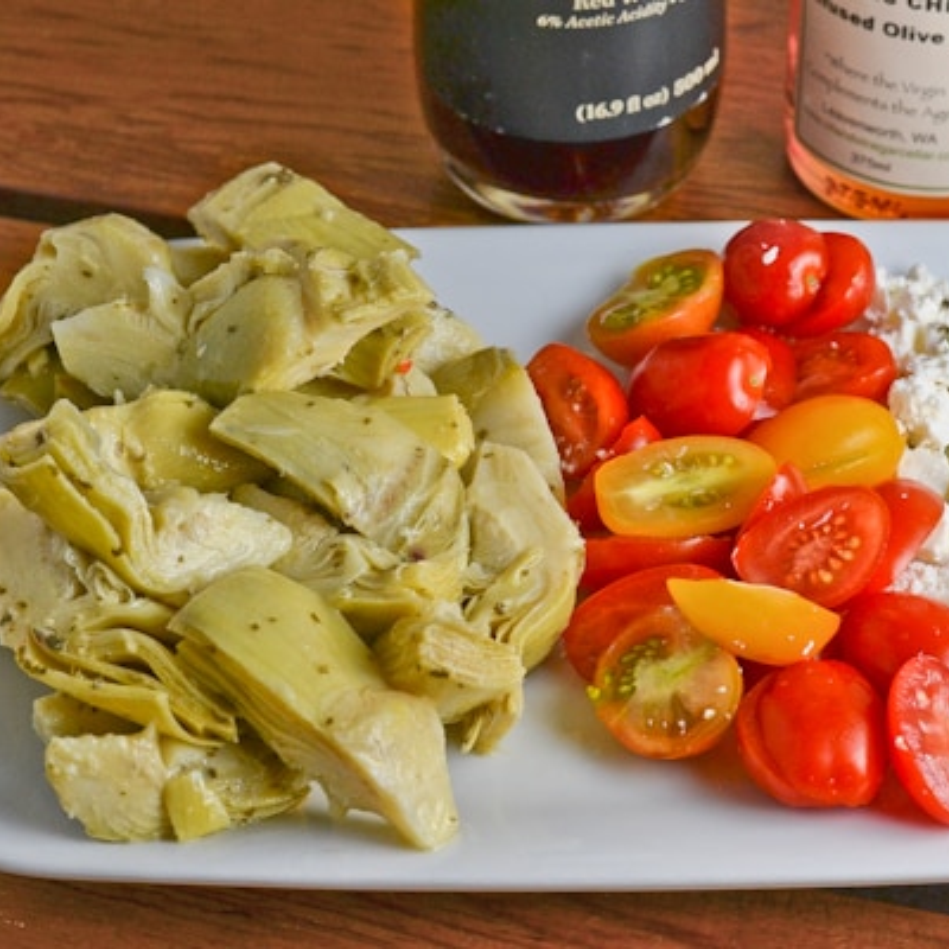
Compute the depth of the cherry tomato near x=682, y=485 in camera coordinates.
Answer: 57.3 cm
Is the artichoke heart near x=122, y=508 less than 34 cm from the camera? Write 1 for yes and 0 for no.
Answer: 0
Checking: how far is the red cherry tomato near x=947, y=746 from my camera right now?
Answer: 52.5 cm
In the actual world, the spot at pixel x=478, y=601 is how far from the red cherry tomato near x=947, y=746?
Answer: 7.9 cm
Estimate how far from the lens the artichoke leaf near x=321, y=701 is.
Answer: 50.6 cm
